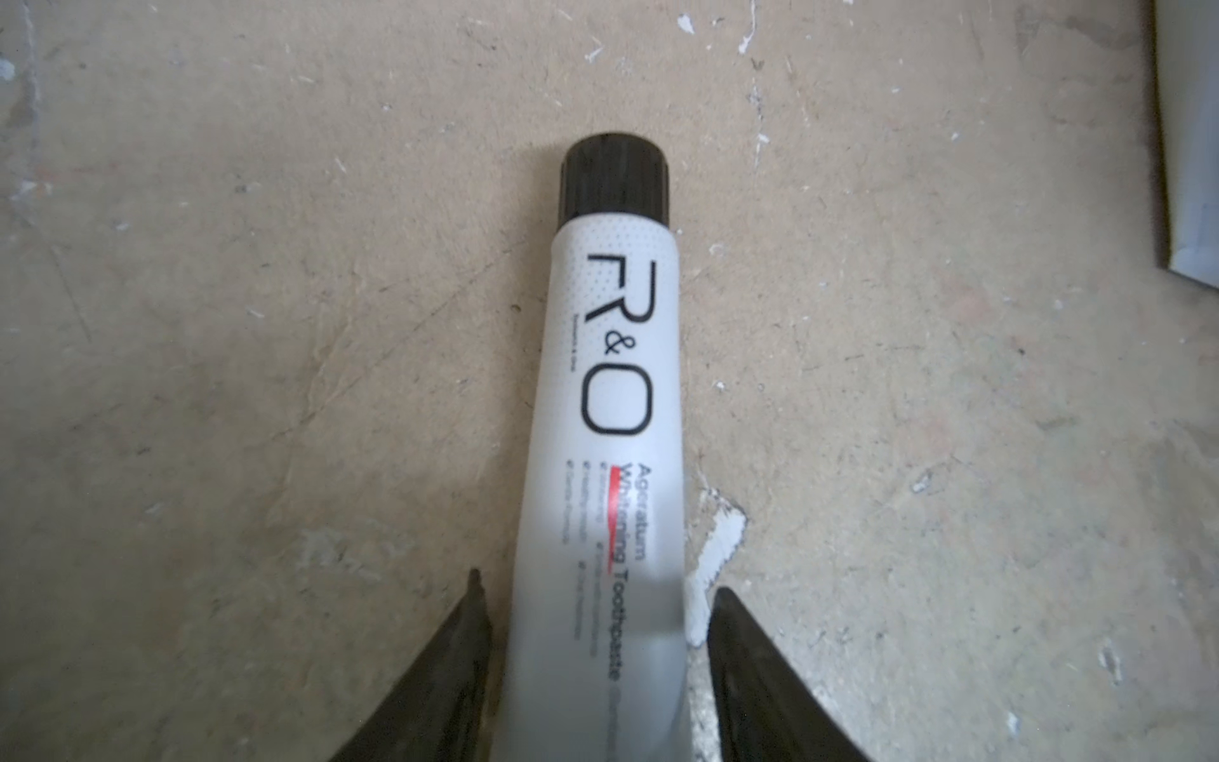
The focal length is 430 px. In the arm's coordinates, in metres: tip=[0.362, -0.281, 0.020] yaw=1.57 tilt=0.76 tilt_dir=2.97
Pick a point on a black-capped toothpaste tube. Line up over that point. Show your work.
Black-capped toothpaste tube: at (607, 397)
Spot straight below the gripper: (605, 615)
Gap right in the image ≈ -0.003 m
Gap up in the image ≈ 0.043 m
Image right, in the arm's axes = (cos(yaw), sin(yaw)) = (cos(1.57), sin(1.57)) = (0.001, 1.000)
Image up, in the arm's axes = (-sin(yaw), cos(yaw)) = (-1.000, 0.001)
Move = gap right · image right + gap up · image up = -0.003 · (0.001, 1.000) + 0.043 · (-1.000, 0.001) = (-0.043, -0.003) m
Goal = tip + move = (0.362, -0.281) + (-0.043, -0.003) = (0.319, -0.284) m
Length of the move = √((-0.043)² + (-0.003)²) = 0.043 m
Lined up to begin with (within 0.02 m)? 0.043 ≥ 0.02, so no
